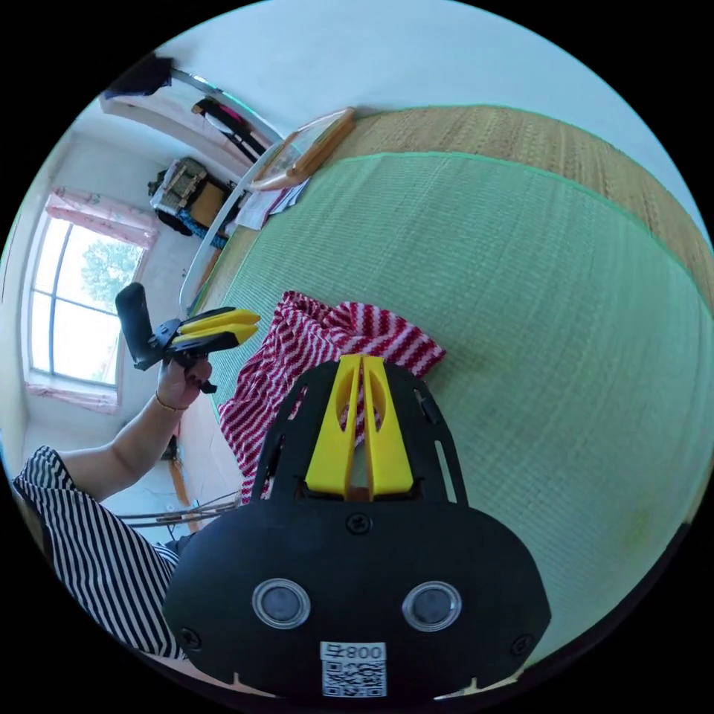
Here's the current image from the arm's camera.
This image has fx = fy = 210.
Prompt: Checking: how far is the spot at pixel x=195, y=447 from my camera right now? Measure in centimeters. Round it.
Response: I'd estimate 233 cm.

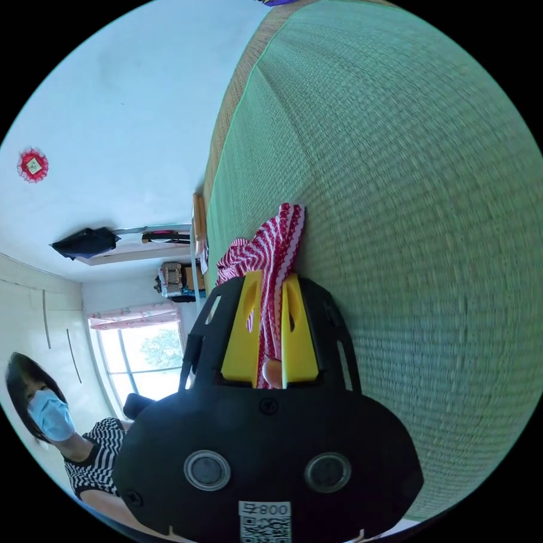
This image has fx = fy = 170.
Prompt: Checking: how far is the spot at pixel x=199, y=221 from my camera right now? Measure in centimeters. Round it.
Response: I'd estimate 113 cm.

